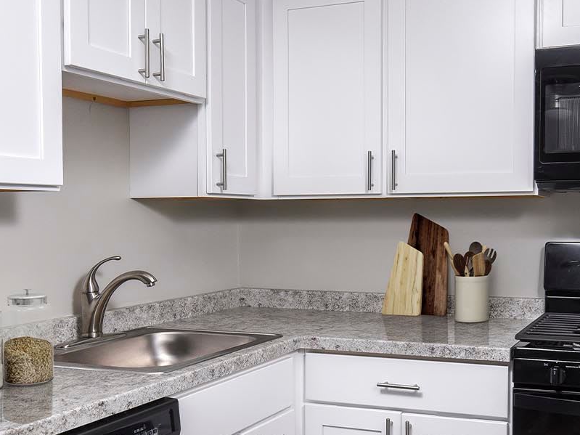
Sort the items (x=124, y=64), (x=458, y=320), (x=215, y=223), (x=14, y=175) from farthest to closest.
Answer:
(x=215, y=223)
(x=458, y=320)
(x=124, y=64)
(x=14, y=175)

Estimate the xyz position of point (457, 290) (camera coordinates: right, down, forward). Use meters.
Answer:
(0.62, 0.27, 2.76)

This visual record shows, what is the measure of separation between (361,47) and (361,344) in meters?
1.10

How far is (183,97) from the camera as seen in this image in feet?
8.41

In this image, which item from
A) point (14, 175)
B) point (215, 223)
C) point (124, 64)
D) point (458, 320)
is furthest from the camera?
point (215, 223)

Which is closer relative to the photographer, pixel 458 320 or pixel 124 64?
pixel 124 64

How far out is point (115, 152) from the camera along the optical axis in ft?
9.08

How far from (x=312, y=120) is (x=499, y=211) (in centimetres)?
79

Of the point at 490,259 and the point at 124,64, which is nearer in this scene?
the point at 124,64

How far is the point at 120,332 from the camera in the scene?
8.64 feet

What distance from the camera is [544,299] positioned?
2761 mm

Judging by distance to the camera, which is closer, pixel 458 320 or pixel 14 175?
pixel 14 175

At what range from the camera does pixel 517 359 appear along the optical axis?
83.5 inches

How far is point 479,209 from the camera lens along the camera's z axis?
2934 millimetres

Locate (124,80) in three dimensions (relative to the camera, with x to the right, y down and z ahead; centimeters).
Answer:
(-45, -38, 227)

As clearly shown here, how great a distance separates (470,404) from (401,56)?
4.07ft

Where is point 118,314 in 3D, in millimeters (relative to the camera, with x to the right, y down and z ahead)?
(-567, 331, 2675)

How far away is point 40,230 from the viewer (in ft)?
7.95

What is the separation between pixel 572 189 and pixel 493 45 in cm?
55

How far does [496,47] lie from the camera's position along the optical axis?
2.56 m

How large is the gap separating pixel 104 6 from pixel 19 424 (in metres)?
1.18

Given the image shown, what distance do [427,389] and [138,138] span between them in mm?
1333

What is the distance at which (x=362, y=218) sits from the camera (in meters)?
3.18
